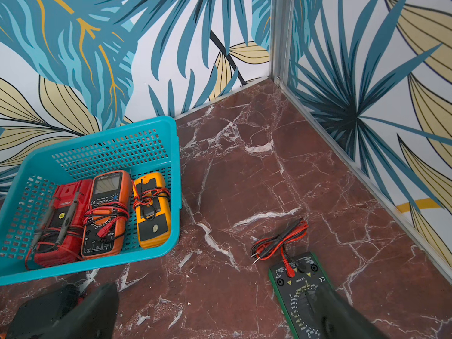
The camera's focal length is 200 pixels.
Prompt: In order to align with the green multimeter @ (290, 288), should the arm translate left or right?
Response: right

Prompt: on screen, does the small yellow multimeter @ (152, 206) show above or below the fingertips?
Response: above

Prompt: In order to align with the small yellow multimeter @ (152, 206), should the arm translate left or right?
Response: left

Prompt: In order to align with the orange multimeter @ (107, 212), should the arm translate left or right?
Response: left

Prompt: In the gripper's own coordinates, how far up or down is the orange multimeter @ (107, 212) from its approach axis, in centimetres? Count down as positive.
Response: 15

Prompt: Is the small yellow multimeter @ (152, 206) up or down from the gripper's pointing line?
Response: down

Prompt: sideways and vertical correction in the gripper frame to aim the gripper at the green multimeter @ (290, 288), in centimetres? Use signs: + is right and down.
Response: 12, 19

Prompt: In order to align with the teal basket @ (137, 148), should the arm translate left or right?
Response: left

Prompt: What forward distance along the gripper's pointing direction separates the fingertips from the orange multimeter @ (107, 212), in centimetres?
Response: 27

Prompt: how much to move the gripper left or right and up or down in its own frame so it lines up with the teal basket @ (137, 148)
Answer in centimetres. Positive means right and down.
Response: -17, 6

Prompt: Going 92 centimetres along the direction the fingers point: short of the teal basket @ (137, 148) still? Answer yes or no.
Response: no

